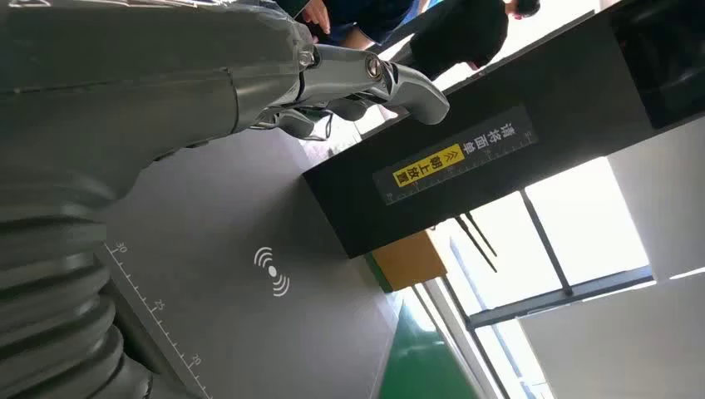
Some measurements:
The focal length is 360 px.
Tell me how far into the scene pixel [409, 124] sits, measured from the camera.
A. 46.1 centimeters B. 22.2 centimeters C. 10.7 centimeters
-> A.
